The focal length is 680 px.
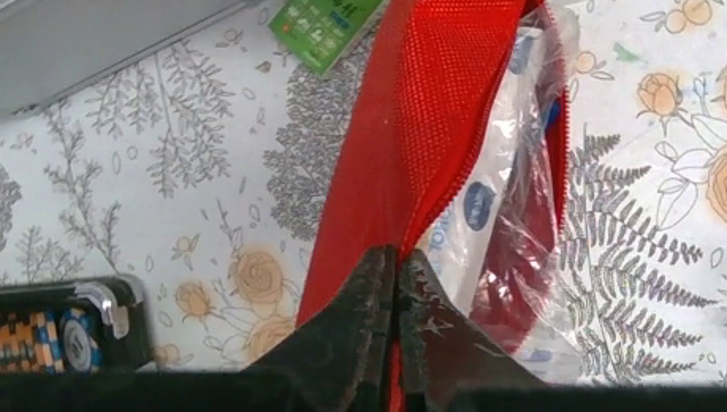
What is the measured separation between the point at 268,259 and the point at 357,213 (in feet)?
0.634

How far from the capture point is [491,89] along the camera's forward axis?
6.25 inches

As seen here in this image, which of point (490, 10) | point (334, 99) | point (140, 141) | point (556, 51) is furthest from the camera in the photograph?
point (140, 141)

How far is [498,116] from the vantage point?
170mm

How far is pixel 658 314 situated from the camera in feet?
0.999

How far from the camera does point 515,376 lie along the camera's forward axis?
3.22 inches

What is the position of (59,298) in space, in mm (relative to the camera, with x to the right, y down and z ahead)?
(-151, 46, 349)

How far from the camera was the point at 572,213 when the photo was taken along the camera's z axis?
30.8cm

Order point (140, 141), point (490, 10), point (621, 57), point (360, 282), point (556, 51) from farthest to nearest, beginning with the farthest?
point (140, 141) > point (621, 57) > point (556, 51) > point (490, 10) > point (360, 282)

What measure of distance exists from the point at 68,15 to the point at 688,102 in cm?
25.9

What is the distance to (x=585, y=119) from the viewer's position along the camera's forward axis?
302 millimetres

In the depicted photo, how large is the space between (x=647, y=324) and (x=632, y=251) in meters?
0.035

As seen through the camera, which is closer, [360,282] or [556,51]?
[360,282]

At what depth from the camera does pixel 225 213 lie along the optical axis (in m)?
0.354

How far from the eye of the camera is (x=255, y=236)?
0.352 meters

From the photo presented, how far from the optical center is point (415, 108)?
5.91 inches

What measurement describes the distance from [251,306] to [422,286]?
0.252 metres

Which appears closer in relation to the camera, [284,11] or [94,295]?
[284,11]

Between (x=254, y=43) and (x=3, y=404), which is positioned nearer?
(x=3, y=404)

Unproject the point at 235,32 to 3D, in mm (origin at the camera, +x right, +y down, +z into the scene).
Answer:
(-63, -87, 341)

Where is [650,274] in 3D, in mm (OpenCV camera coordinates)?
(131, 31, 303)

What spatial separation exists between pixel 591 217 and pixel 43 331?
27.2cm

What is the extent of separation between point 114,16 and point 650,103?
233mm
